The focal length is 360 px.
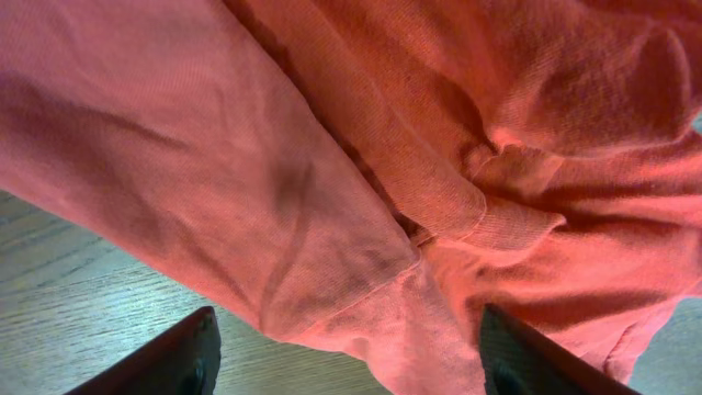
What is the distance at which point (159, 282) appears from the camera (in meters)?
0.135

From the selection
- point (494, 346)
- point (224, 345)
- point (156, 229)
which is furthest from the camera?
point (224, 345)

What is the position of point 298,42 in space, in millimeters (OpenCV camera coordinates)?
(-15, -42, 96)

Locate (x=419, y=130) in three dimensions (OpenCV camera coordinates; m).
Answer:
(0.021, -0.022, 0.113)

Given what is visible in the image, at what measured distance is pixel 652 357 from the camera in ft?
0.592

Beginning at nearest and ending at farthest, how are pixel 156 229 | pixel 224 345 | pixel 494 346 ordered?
pixel 494 346, pixel 156 229, pixel 224 345

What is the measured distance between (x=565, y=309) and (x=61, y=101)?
0.181 meters

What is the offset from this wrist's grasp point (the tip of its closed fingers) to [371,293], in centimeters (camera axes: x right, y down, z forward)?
(0.7, -0.4, 1.6)

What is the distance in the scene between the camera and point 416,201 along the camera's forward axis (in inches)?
3.97

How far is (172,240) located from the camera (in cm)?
11.6

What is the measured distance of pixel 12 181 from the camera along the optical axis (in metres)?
0.107

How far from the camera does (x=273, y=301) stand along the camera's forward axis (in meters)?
0.120

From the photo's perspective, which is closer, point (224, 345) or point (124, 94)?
point (124, 94)

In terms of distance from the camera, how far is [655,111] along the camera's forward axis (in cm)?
8.5

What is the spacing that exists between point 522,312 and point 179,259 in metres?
0.128

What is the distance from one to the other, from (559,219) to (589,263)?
0.025 metres

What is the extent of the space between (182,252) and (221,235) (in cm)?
1.4

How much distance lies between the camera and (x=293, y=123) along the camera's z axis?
99 mm

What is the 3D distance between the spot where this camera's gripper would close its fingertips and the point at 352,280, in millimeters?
18

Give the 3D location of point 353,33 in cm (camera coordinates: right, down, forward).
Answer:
(0.0, -4.6, 10.0)

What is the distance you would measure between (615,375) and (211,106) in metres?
0.222

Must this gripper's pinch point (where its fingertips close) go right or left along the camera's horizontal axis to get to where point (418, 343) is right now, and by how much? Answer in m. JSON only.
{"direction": "right", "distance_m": 0.024}

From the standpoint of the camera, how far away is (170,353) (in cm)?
7.1

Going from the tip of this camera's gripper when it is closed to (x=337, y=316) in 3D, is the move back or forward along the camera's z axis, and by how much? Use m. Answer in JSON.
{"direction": "forward", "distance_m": 0.022}

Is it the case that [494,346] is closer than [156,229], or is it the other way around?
[494,346]

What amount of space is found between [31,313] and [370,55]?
0.159 m
